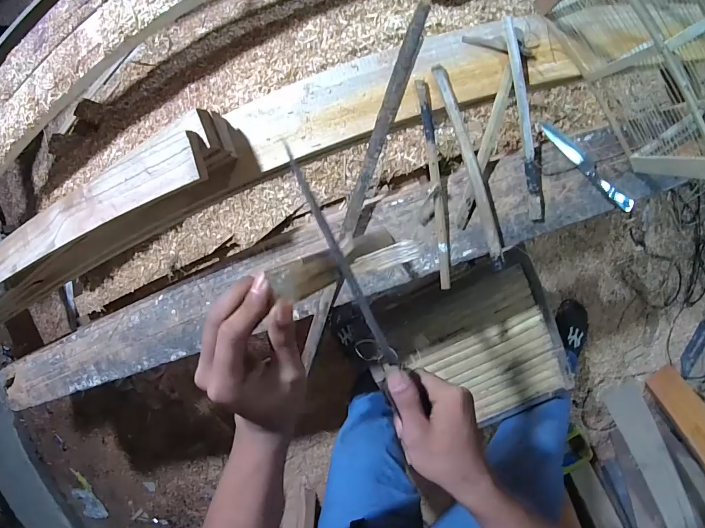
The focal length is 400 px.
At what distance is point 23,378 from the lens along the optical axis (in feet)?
2.48

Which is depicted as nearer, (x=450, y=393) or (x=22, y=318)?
(x=450, y=393)

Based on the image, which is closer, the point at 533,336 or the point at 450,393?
the point at 450,393

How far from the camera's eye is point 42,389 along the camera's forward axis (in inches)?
29.35

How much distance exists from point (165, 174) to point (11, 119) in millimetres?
658

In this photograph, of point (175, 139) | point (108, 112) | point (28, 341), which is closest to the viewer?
point (175, 139)

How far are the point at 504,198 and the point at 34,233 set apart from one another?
766 millimetres

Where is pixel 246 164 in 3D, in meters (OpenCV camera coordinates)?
(-0.159, -0.152, 0.574)

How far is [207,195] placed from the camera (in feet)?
1.98

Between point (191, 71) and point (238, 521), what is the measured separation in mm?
899

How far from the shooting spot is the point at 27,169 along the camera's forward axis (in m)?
1.27

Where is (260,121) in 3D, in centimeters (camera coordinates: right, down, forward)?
(-13.6, -21.5, 55.9)

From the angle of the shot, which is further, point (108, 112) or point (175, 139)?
point (108, 112)

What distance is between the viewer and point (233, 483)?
0.32 meters

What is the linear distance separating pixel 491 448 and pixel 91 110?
1.38 m

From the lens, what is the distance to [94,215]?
0.49 metres

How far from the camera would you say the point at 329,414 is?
1193 millimetres

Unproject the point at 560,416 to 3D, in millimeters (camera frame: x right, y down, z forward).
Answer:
(442, 314, 711)

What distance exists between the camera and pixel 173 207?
23.95 inches

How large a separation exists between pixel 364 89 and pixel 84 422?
6.150 ft

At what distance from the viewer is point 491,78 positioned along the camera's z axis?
19.87 inches

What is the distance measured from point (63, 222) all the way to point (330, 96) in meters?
0.45

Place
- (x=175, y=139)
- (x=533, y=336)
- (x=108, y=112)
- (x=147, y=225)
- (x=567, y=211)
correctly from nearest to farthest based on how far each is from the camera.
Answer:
(x=175, y=139), (x=567, y=211), (x=147, y=225), (x=533, y=336), (x=108, y=112)
